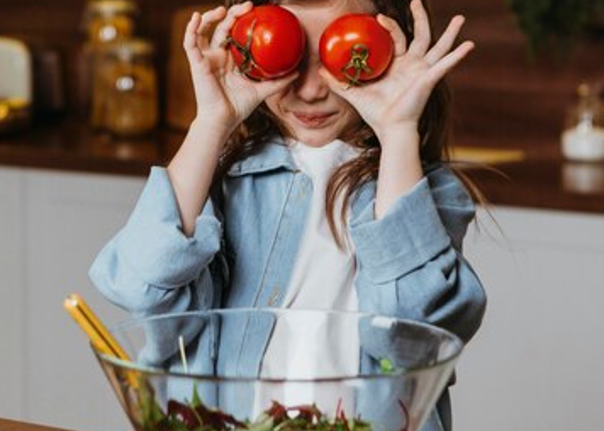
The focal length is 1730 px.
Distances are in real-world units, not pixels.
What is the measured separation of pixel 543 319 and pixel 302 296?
1251mm

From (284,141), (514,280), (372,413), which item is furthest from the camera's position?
(514,280)

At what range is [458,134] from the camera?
3633 millimetres

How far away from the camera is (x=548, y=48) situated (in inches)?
135

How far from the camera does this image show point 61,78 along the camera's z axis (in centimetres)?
410

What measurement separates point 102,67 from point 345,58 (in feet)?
7.58

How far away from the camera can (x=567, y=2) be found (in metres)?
3.28

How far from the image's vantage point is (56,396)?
11.6 feet

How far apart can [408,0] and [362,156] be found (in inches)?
6.7

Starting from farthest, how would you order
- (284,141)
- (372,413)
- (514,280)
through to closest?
1. (514,280)
2. (284,141)
3. (372,413)

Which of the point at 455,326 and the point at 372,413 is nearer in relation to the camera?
the point at 372,413

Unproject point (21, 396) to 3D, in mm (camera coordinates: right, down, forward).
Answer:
(-584, 376, 3603)

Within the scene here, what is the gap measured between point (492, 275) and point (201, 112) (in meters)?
1.39

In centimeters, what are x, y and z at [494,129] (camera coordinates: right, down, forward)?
(40, -18, 358)

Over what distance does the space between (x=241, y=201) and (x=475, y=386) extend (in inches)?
51.8

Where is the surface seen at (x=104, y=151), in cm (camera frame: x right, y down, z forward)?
(-39, -13, 345)

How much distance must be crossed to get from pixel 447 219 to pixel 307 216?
0.14 meters

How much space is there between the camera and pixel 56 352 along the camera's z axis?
3.52m

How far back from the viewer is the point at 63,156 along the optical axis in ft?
11.3

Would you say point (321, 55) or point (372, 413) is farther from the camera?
point (321, 55)

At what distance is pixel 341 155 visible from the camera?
1817 mm

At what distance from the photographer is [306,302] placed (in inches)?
69.4

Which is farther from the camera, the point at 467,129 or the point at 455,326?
the point at 467,129
